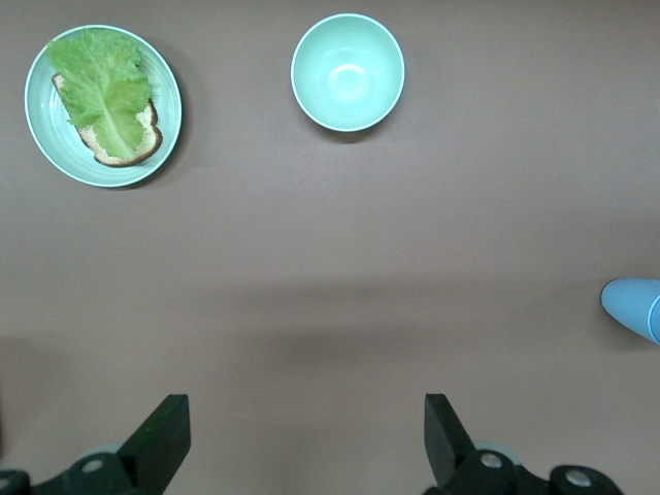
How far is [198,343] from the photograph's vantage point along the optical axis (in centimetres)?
57.0

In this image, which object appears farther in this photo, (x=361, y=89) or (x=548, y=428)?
(x=548, y=428)

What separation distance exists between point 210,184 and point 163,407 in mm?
442

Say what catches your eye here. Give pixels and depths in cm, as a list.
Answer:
- blue cup [634, 309]: 48.7 cm

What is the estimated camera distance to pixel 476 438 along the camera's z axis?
1.924ft

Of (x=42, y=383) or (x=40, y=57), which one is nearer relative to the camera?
(x=40, y=57)

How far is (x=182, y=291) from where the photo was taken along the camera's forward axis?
560 millimetres

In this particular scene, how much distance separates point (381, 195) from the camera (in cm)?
54.1

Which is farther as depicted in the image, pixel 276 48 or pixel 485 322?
pixel 485 322

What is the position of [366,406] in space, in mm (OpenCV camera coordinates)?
(49, 226, 581)

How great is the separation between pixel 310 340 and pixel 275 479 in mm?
224

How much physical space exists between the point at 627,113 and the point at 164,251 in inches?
25.62

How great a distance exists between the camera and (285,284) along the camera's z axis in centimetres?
55.8

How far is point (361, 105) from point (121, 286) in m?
0.413

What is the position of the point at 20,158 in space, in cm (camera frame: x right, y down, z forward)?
(-42.5, -12.7, 53.7)

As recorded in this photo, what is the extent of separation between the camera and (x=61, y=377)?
1.898ft

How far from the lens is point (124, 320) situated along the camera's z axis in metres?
0.566

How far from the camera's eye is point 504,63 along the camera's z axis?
1.700ft
